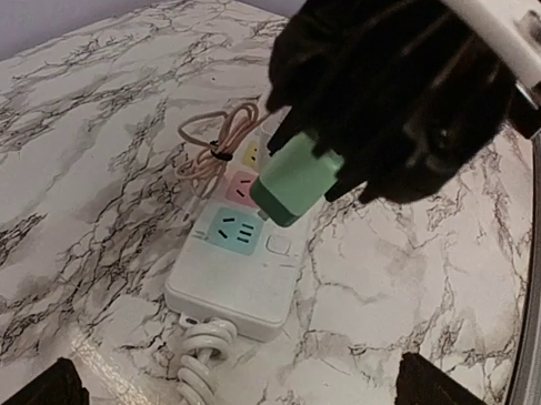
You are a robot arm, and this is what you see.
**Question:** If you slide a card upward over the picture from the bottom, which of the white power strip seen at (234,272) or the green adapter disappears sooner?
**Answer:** the white power strip

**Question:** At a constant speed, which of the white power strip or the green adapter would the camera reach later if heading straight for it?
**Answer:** the white power strip

